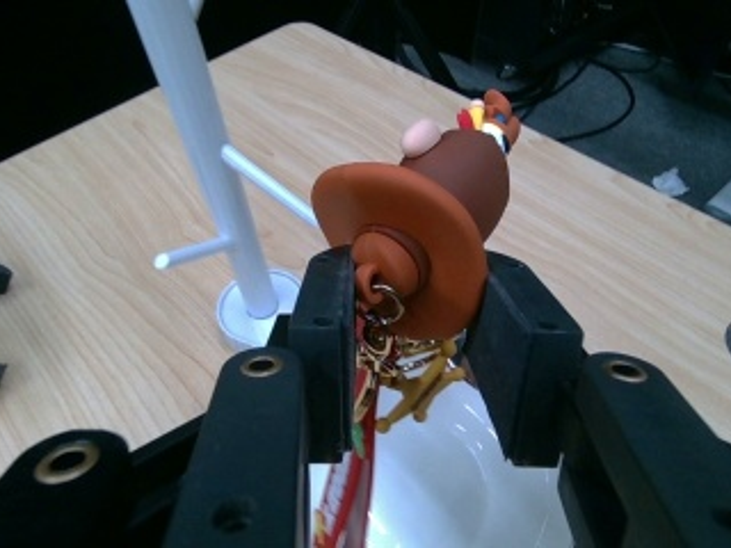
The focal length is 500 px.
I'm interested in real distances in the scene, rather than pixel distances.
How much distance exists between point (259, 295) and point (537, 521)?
0.622 ft

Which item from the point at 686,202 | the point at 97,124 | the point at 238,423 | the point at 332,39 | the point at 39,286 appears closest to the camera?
the point at 238,423

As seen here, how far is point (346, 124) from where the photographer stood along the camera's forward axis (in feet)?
1.475

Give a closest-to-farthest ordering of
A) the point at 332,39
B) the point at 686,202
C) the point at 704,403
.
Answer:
1. the point at 704,403
2. the point at 332,39
3. the point at 686,202

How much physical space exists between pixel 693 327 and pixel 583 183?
0.137 meters

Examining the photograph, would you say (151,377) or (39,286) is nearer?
(151,377)

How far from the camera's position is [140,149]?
0.448 meters

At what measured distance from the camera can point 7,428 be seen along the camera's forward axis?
29.4 centimetres

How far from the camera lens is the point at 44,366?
318 millimetres

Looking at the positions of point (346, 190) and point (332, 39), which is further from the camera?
point (332, 39)

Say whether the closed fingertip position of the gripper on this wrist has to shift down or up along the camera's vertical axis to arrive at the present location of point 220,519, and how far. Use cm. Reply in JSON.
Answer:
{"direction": "down", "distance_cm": 1.7}

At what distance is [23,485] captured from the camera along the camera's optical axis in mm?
53

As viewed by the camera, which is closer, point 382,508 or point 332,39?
point 382,508

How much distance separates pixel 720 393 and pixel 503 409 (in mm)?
270

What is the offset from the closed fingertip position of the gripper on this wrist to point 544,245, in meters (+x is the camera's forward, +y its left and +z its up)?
(0.239, -0.117, 0.027)

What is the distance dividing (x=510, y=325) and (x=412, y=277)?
20 mm

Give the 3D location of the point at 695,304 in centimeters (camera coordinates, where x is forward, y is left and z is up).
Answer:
(31.3, -21.2, -2.0)

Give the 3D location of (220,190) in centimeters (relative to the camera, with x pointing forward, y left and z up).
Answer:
(23.3, 6.7, 3.9)

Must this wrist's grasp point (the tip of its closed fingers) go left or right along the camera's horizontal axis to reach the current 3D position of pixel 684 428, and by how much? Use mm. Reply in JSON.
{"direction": "right", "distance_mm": 26}

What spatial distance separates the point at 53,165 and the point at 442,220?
46.9 cm

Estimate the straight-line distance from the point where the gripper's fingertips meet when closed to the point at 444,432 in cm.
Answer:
16.7

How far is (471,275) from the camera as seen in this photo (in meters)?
0.087

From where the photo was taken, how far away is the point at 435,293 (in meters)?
0.092

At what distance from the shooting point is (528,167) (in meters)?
0.400

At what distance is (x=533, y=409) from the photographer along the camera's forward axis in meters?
0.074

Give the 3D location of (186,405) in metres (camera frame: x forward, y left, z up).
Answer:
(0.294, 0.105, -0.077)

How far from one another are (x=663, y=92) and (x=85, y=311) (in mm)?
1630
